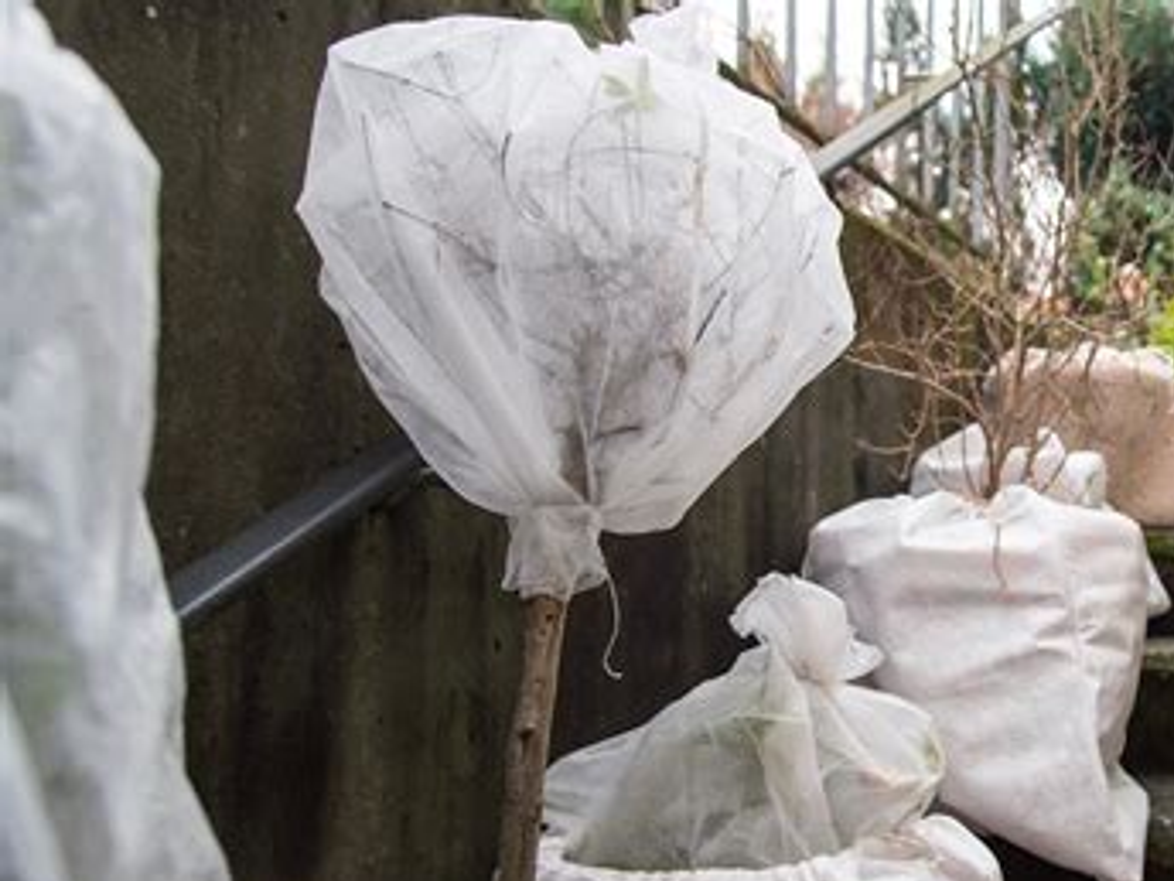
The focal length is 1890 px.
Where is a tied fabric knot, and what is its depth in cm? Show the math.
Position in the image: (554, 551)
Endpoints: (503, 582), (598, 530)
Size in pixels = sqrt((598 - 503)^2 + (582 - 530)^2) = 108 px
Physical size ≈ 11.1 cm
Distance = focal length * physical size / size in pixels = 1890 * 11.1 / 108 = 194.2 cm
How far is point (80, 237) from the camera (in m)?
1.323
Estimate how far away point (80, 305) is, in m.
1.323
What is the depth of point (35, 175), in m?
1.306
